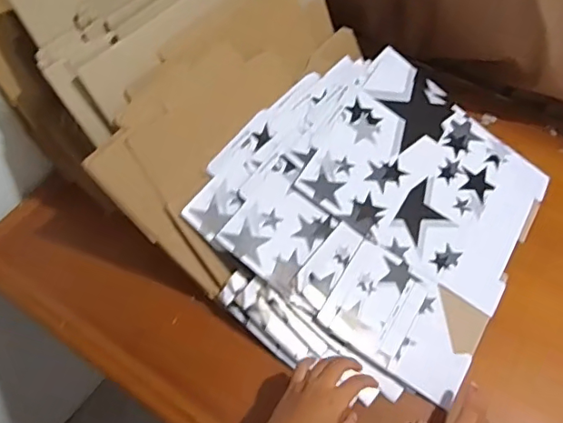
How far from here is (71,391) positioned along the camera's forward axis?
136.7 cm

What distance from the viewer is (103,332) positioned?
715mm

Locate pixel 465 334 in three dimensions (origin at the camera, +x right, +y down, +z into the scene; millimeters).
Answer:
(247, 165, 692)

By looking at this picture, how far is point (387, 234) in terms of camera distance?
2.405 ft

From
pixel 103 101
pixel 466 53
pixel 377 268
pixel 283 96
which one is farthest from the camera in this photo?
pixel 466 53

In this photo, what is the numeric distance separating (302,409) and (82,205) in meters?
0.51

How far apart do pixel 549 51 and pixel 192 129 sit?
0.54 m

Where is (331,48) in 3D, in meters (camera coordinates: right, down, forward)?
(0.082, -0.265, 0.854)

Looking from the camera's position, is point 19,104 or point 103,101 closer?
point 103,101

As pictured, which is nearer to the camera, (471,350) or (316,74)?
(471,350)

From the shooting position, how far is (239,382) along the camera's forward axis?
0.67 m

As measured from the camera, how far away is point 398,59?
84.4 cm

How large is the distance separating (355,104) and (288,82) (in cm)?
10.9

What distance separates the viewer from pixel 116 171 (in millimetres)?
639

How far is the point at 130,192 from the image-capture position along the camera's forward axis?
650 millimetres

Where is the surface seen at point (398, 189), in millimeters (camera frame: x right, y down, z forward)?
(172, -32, 764)

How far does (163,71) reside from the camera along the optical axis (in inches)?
26.71

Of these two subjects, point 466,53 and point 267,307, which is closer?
point 267,307

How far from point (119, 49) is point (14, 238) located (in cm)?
35.9

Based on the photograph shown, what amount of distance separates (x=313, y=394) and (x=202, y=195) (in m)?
0.30

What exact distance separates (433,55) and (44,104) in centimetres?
65.1

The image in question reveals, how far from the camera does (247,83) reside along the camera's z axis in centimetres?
74.5

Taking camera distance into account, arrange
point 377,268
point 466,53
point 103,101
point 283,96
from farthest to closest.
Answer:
point 466,53, point 283,96, point 377,268, point 103,101
